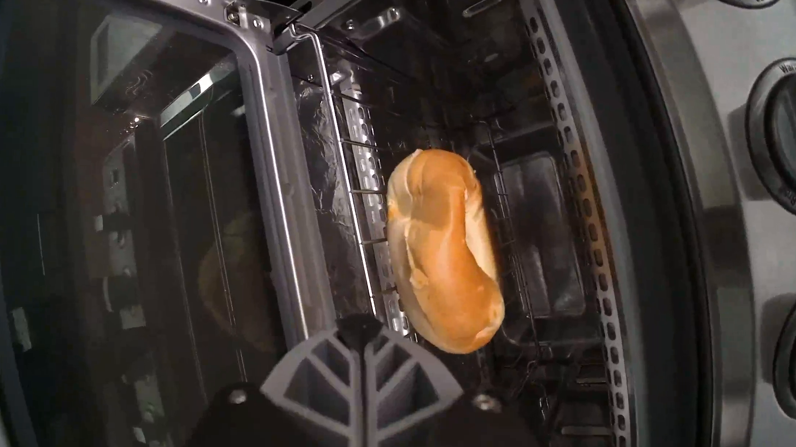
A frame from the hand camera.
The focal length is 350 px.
From this vantage point, how far off is the bagel at pixel (x=446, y=248)? No need to be exact. 15 centimetres
Actual length of the bagel at pixel (x=446, y=248), please. No need to be exact. 11 centimetres
At what distance from the camera does the rack at pixel (x=366, y=198) appear? No need to be exact. 28 centimetres
